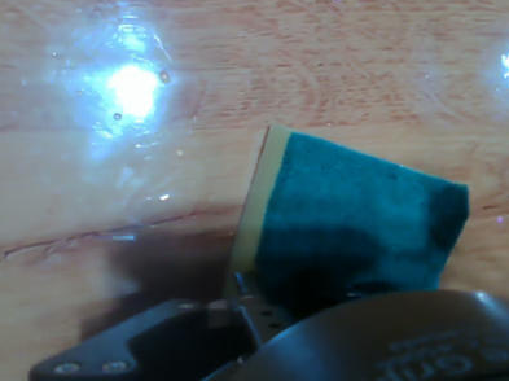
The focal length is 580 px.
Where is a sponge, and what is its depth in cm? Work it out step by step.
Pixel: (351, 224)
Endpoints: (245, 204), (442, 269)
Size in pixels = √((442 − 245)² + (269 − 204)²) = 207 px
Actual size ≈ 8.0 cm
Distance = focal length × actual size / size in pixels = 580 × 8.0 / 207 = 22.4 cm
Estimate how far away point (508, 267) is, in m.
0.24
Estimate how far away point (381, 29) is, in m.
0.24
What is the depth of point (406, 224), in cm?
22.3
